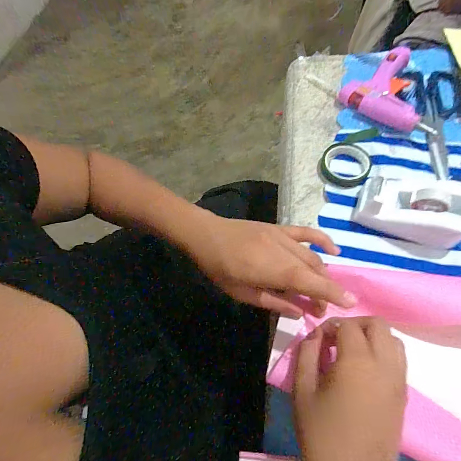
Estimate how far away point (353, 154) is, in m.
0.346
